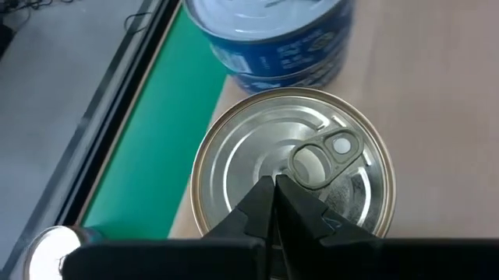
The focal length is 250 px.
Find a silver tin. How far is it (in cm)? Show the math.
Pixel: (291, 132)
Endpoints: (195, 160), (392, 163)
Apparent span = √((392 - 195)² + (163 - 160)²) = 197 px
Physical span ≈ 8.3 cm
Depth = focal length · physical span / apparent span = 250 · 8.3 / 197 = 10.5 cm
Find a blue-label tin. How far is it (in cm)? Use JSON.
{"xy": [274, 36], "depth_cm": 10.0}
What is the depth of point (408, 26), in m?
0.152
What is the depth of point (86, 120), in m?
1.403
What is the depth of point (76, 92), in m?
1.508
